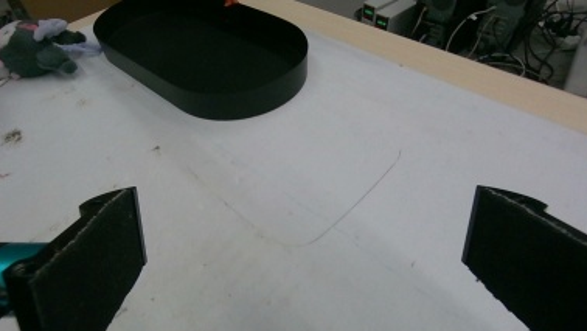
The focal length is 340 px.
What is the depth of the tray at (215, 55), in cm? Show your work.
Actual span ≈ 22.6 cm
Opposite edges: (109, 59), (305, 59)
Span in pixels = 305 - 109 = 196 px
Distance = focal length · actual span / span in pixels = 340 · 22.6 / 196 = 39.2 cm
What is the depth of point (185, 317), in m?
0.203
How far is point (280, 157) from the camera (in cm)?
28.0
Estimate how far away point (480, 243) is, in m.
0.087
